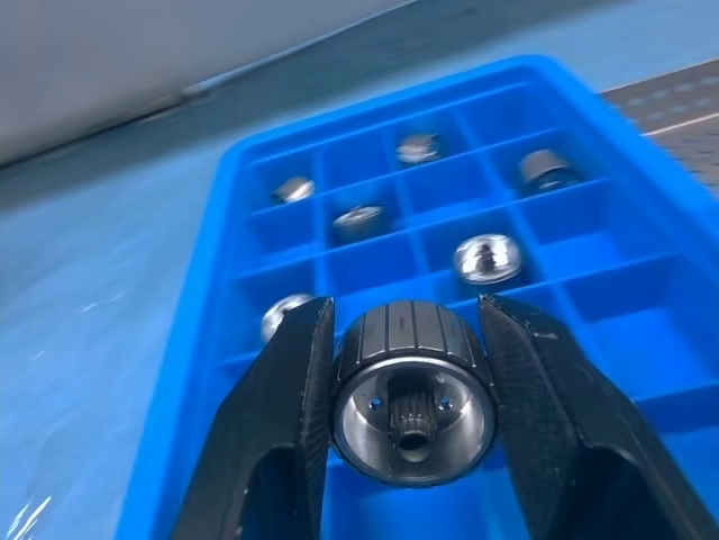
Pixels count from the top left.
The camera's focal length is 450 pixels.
distance camera to the spot at pixel (75, 510) - 21 cm
pixel of the roller - (413, 390)
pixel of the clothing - Can't see any clothing
